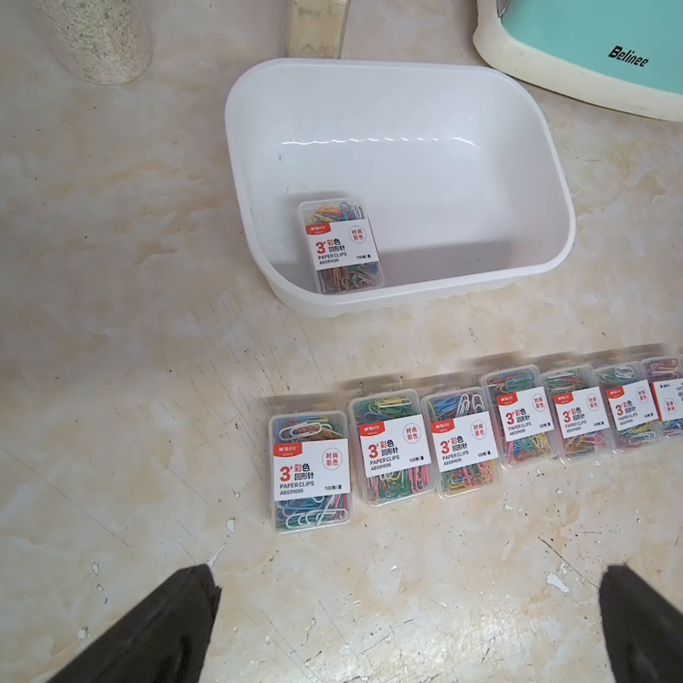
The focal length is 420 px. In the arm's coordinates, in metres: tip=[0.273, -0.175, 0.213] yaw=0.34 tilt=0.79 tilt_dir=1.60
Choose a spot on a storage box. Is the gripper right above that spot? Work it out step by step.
Storage box: pixel (565, 212)
Where the gripper would land: (313, 524)
Offset right in the picture ≈ 0.176 m
Offset up in the picture ≈ 0.208 m
Picture right, in the arm's axes = (cos(yaw), sin(yaw)) = (cos(0.34), sin(0.34)) = (0.943, 0.333)
Picture up, in the arm's axes = (-sin(yaw), cos(yaw)) = (-0.333, 0.943)
Move = offset right * picture right + offset up * picture up = 0.176 * (0.943, 0.333) + 0.208 * (-0.333, 0.943) = (0.097, 0.255) m
New position = tip + move = (0.273, -0.175) + (0.097, 0.255) = (0.370, 0.080) m
Length of the move = sqrt(0.097^2 + 0.255^2) = 0.273 m
Lined up (within 0.02 m)? 0.273 >= 0.02, so no
